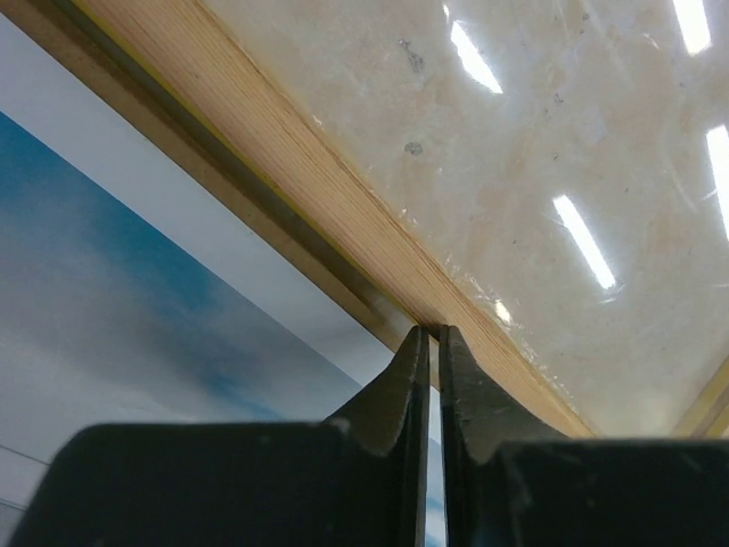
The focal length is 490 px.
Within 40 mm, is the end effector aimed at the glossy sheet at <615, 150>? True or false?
false
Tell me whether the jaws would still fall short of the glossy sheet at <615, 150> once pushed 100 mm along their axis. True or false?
false
